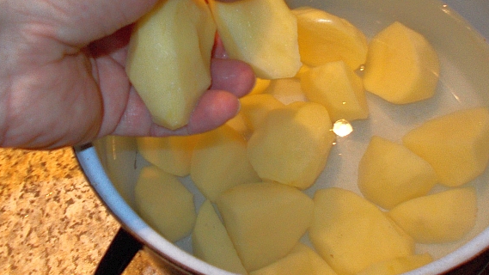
**Is the potato chunk in water at <354, 232>'s width under 3 inches? Write 1 for yes and 0 for no.**
1

**Depth of the peeled potato at <173, 57> from the viewer?**
13.7 inches

